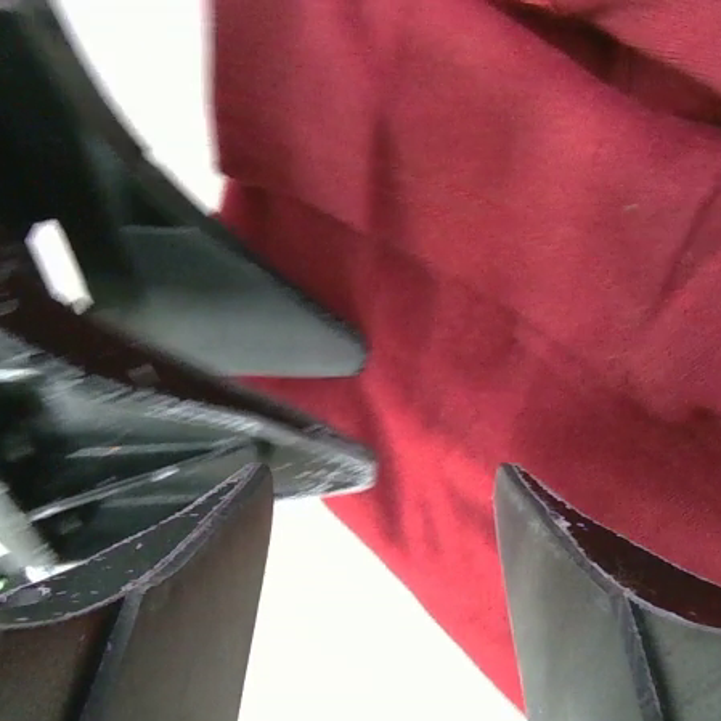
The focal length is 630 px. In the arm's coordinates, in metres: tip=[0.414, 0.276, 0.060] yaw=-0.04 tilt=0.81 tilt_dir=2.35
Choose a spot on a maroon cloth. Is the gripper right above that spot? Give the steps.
Maroon cloth: pixel (607, 275)
Where the gripper would land: (450, 435)
Offset right in the image ~ 0.041 m
Offset up in the image ~ 0.050 m
Image right, in the arm's axes = (cos(yaw), sin(yaw)) = (cos(-0.04), sin(-0.04)) = (0.999, -0.040)
Image up, in the arm's axes = (-sin(yaw), cos(yaw)) = (0.040, 0.999)
Move = offset right * image right + offset up * image up = 0.041 * (0.999, -0.040) + 0.050 * (0.040, 0.999) = (0.043, 0.048) m
New position = tip + move = (0.414, 0.276) + (0.043, 0.048) = (0.457, 0.324) m
Distance to move = sqrt(0.043**2 + 0.048**2) = 0.064 m
Lined up (within 0.02 m)? 0.064 >= 0.02, so no
